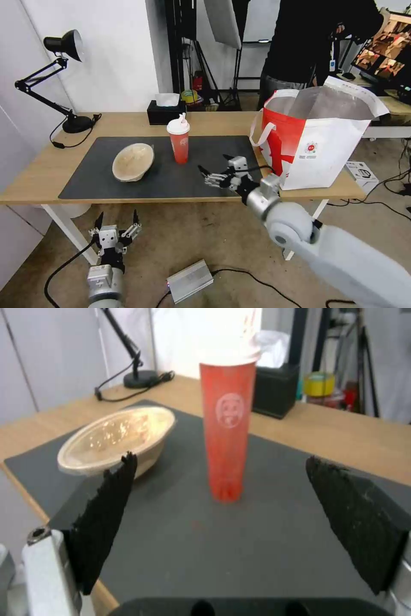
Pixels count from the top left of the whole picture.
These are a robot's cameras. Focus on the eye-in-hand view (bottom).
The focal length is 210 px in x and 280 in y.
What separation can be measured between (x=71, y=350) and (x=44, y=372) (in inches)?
6.34

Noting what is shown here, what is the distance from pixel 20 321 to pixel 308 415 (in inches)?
46.46

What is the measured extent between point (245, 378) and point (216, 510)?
156mm

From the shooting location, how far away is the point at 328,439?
48.5 centimetres

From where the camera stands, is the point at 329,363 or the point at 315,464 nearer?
the point at 315,464

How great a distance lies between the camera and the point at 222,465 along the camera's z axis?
12.24 inches

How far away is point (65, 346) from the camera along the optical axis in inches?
41.11

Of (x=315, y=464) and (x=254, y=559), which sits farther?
(x=254, y=559)

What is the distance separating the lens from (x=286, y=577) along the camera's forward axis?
0.25 m

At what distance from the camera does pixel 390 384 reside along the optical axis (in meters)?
2.11

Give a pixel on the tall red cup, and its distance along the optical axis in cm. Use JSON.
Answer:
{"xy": [227, 436], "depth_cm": 28.8}

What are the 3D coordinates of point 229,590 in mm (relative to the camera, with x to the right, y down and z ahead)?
(27, 111, 242)

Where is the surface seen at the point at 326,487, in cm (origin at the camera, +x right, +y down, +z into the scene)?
(6.2, 1.0, 10.6)

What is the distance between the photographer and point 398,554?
7.2 cm

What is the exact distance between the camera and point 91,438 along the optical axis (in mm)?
381

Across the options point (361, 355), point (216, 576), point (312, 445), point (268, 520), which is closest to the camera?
point (216, 576)

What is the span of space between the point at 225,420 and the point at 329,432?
14.39 inches

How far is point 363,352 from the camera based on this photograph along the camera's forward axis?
6.354 ft
